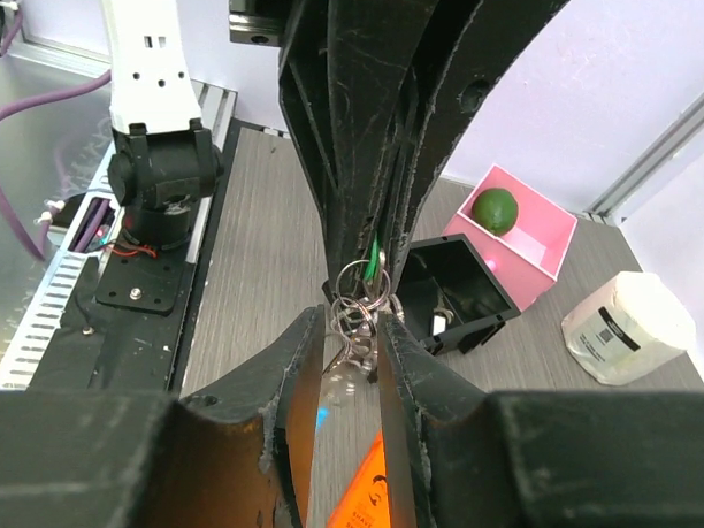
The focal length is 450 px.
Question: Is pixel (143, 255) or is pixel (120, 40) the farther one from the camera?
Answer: Pixel (143, 255).

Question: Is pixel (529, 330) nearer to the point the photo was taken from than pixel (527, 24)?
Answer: No.

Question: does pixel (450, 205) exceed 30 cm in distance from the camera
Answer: Yes.

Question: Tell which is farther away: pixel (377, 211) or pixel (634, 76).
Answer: Pixel (634, 76).

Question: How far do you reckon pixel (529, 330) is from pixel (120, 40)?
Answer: Approximately 53.9 cm.

